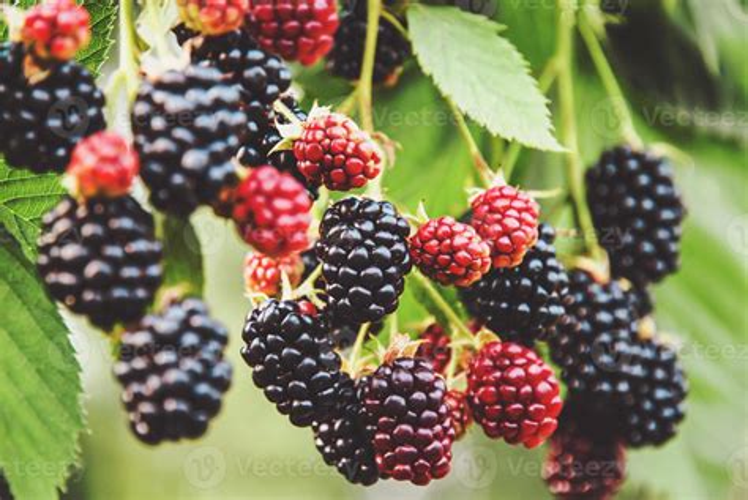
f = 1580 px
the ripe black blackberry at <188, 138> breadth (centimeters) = 2.2
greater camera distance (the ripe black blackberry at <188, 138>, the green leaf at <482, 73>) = green leaf
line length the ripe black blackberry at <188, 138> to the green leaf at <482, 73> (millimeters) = 97
